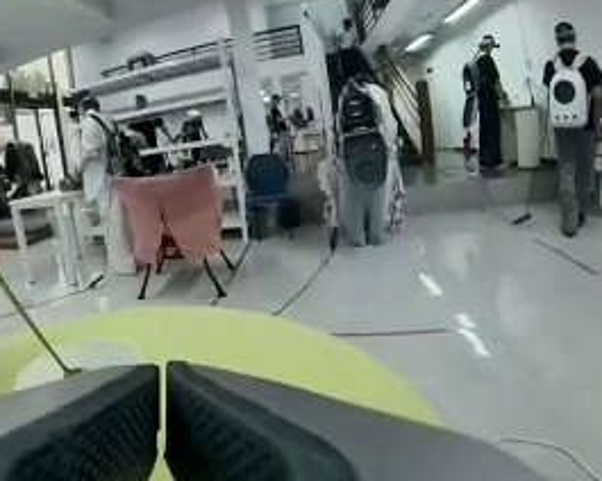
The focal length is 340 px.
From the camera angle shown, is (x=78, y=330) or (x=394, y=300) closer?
(x=78, y=330)

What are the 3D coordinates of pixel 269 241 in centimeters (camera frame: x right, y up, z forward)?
(-30.0, -1.4, 340.0)

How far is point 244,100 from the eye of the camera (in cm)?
357.4

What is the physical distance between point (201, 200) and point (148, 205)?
12.62 inches

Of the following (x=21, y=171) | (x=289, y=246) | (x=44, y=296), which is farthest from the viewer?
(x=21, y=171)

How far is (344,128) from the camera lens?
2710 mm

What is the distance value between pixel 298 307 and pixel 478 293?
3.558 ft

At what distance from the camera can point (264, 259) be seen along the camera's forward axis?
290.7 centimetres

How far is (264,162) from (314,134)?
2.725 m

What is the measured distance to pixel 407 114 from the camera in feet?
18.736

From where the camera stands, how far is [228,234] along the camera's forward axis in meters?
3.693

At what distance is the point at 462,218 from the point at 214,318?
3.550m

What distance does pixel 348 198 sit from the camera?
9.792 feet

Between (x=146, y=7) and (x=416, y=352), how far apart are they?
4260 mm

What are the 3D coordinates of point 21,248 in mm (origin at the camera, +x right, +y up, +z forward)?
(-2348, -138, 2304)

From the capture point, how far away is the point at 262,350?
43.5cm

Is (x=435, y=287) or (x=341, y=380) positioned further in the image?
(x=435, y=287)

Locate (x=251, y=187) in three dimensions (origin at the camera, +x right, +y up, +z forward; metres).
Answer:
(-0.491, 0.540, 3.505)

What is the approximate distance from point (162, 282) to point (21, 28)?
3762 millimetres

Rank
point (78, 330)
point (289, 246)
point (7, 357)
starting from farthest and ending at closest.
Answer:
point (289, 246), point (78, 330), point (7, 357)

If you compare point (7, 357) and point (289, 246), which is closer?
point (7, 357)

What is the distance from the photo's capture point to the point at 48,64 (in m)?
3.984

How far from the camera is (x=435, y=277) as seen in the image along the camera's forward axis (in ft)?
7.934
